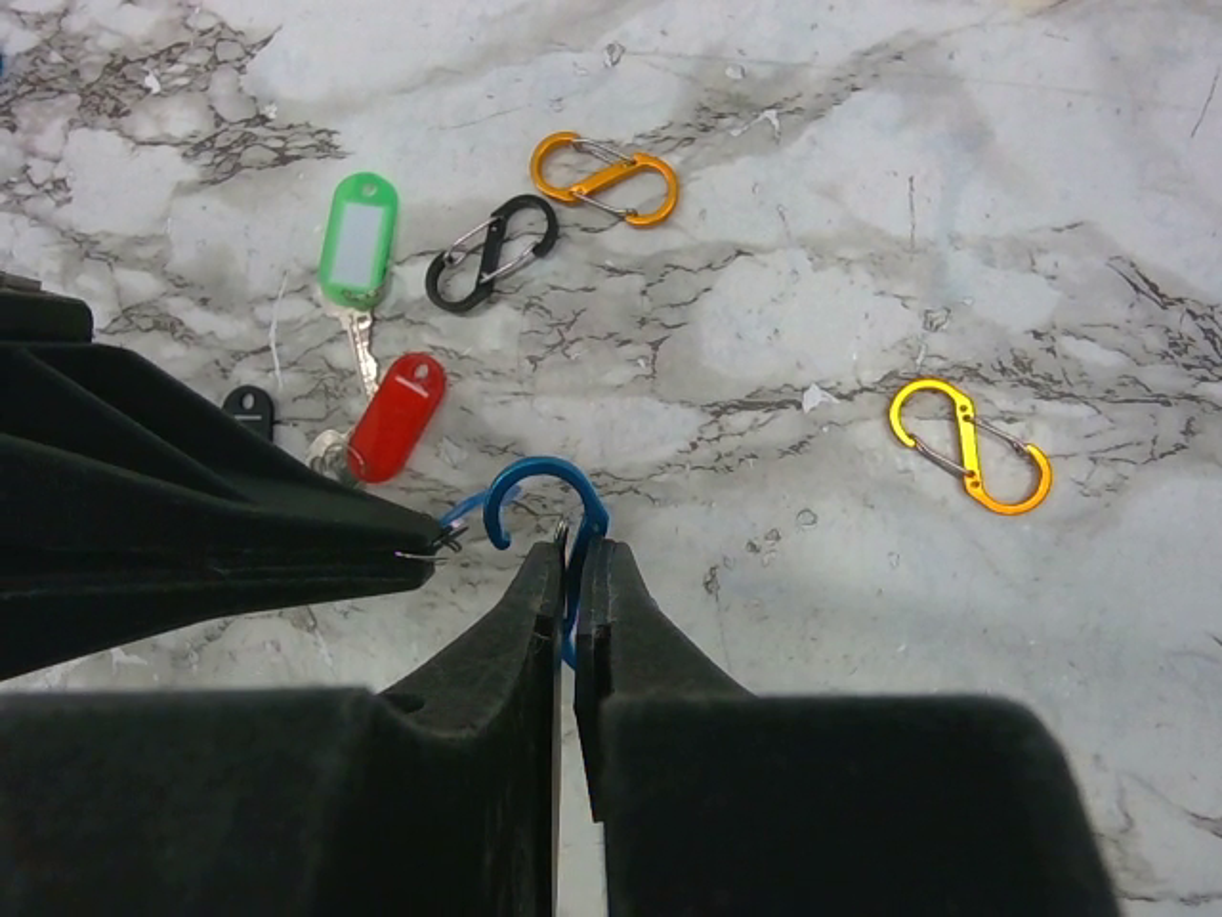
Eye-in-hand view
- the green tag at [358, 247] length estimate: 5 cm
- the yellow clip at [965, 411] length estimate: 5 cm
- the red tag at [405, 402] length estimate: 5 cm
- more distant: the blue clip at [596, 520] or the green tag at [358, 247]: the green tag
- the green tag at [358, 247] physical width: 2 cm
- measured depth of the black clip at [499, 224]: 25 cm
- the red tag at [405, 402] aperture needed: 2 cm
